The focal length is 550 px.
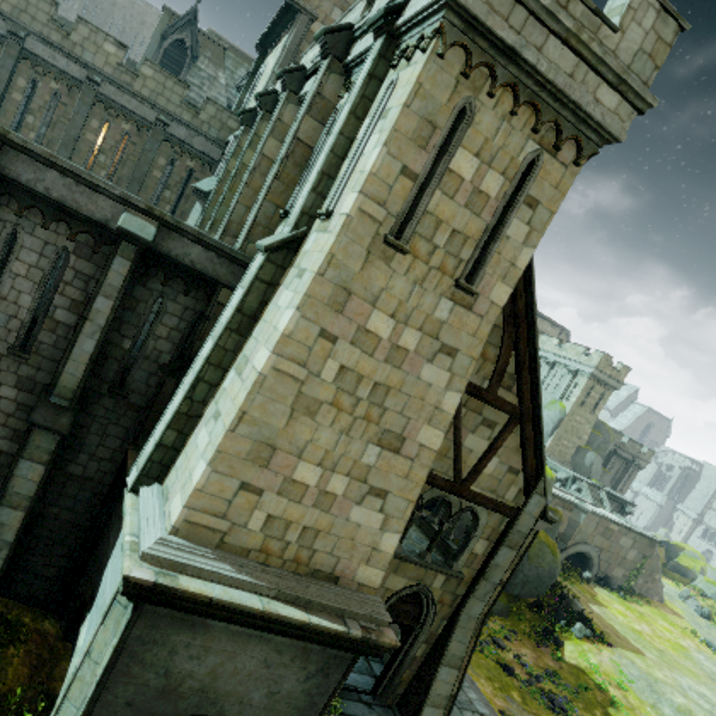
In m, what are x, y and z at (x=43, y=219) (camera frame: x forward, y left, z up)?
(10.85, 6.58, 2.88)

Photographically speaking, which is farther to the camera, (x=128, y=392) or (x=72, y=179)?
(x=128, y=392)

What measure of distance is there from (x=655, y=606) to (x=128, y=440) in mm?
47761

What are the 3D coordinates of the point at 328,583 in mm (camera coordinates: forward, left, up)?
(9957, 586, -4227)

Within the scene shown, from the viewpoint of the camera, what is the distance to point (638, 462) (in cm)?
6112

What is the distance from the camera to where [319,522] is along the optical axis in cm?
973

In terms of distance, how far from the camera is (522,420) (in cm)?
1407

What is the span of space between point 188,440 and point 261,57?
25.3m

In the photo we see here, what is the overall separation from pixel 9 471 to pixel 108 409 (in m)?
2.44

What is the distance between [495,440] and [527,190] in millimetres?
6381

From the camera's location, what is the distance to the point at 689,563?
6113 centimetres

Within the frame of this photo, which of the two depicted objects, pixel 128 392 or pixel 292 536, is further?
pixel 128 392

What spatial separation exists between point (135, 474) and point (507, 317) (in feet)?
29.2

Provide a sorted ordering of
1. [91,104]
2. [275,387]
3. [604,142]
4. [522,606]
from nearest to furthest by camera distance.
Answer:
1. [275,387]
2. [604,142]
3. [91,104]
4. [522,606]

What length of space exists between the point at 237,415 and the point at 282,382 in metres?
0.91

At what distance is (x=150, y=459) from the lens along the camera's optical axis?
1011 cm

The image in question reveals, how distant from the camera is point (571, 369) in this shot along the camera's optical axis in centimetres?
5454

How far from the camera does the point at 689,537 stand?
83.4 m

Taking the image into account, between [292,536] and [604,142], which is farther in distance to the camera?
[604,142]

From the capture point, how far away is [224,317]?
34.1 feet

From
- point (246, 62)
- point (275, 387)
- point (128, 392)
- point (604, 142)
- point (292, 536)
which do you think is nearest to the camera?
point (275, 387)

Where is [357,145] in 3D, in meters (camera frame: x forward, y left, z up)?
(9.79, 0.07, 3.68)

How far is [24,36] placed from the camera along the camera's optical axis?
71.2 feet
